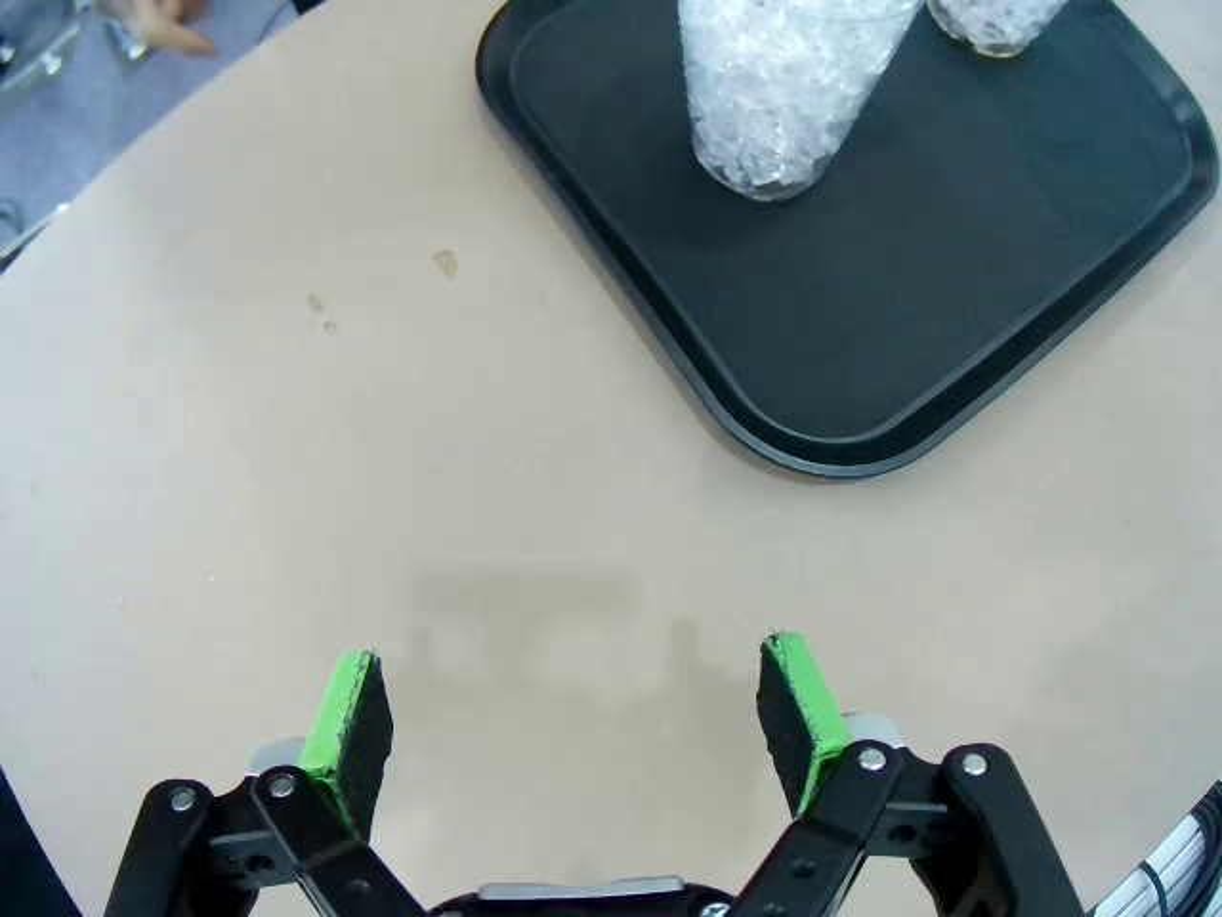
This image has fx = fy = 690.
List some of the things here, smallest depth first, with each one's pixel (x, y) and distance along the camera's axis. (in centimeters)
1. clear plastic cup: [776, 86], 18.0 cm
2. black serving tray: [976, 211], 24.7 cm

